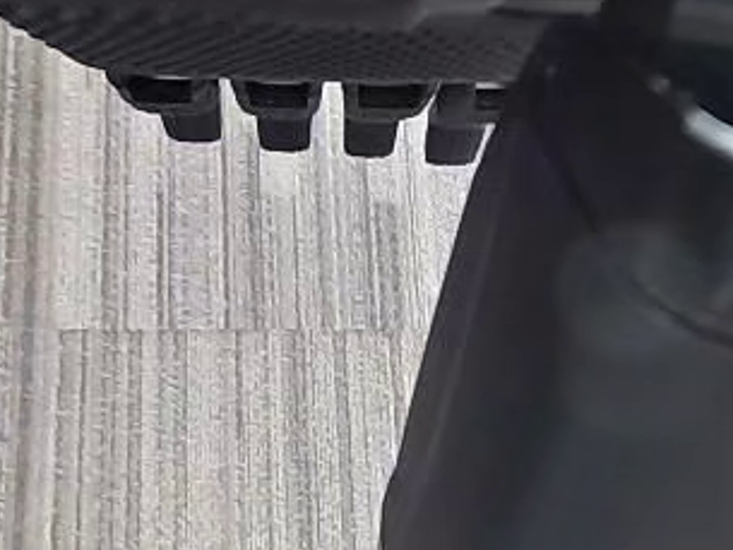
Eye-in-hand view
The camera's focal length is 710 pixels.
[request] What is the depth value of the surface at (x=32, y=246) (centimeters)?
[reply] 55.3 cm
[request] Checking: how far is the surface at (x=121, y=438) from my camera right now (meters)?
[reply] 0.562 m
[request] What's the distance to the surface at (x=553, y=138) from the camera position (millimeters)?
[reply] 54 mm
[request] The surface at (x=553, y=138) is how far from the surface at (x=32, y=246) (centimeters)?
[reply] 57.1 cm
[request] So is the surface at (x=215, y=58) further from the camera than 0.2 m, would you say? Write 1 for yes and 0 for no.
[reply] 0
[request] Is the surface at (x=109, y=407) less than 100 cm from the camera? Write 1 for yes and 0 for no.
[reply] 1
